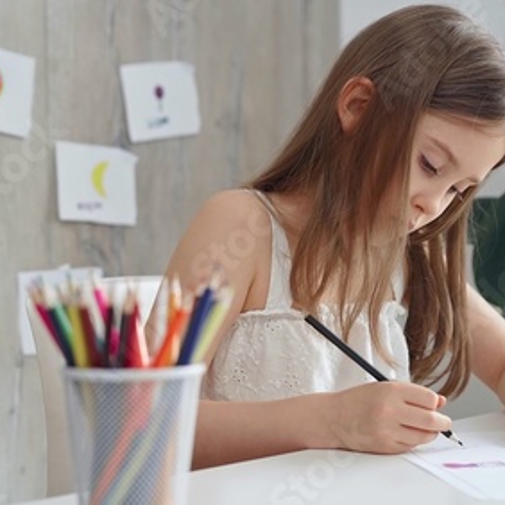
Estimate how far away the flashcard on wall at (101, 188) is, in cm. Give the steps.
Opposite edges: (95, 145), (95, 222)
Physical size ≈ 16.6 cm
Size in pixels = 222 - 145 = 77 px
Focal length ≈ 1070 px
Depth = focal length · physical size / size in pixels = 1070 · 16.6 / 77 = 230.7 cm
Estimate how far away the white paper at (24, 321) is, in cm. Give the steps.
Opposite edges: (99, 267), (24, 355)
Physical size ≈ 23.5 cm
Size in pixels = √((99 - 24)² + (355 - 267)²) = 116 px
Depth = focal length · physical size / size in pixels = 1070 · 23.5 / 116 = 216.8 cm
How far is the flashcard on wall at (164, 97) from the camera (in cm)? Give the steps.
Opposite edges: (156, 61), (166, 138)
Physical size ≈ 17.2 cm
Size in pixels = √((166 - 156)² + (138 - 61)²) = 78 px
Depth = focal length · physical size / size in pixels = 1070 · 17.2 / 78 = 235.9 cm
